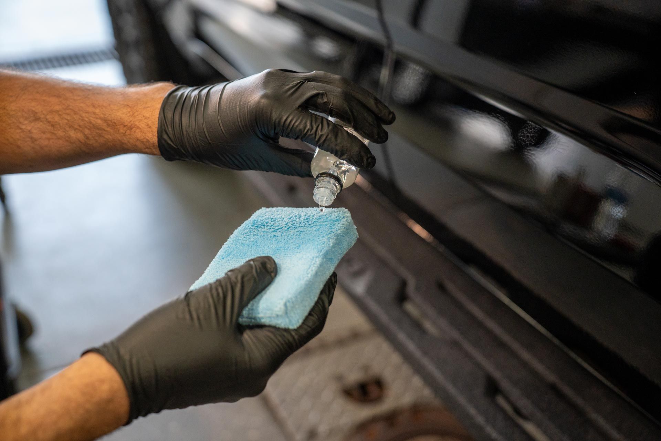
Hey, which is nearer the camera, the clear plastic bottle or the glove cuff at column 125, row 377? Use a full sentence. Comparing the clear plastic bottle with the glove cuff at column 125, row 377, the nearer to the camera is the glove cuff.
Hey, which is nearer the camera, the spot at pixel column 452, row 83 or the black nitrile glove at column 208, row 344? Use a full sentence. Comparing the spot at pixel column 452, row 83 with the black nitrile glove at column 208, row 344, the nearer to the camera is the black nitrile glove at column 208, row 344.
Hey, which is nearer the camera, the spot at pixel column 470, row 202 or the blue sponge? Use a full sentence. Comparing the spot at pixel column 470, row 202 with the blue sponge, the nearer to the camera is the blue sponge.
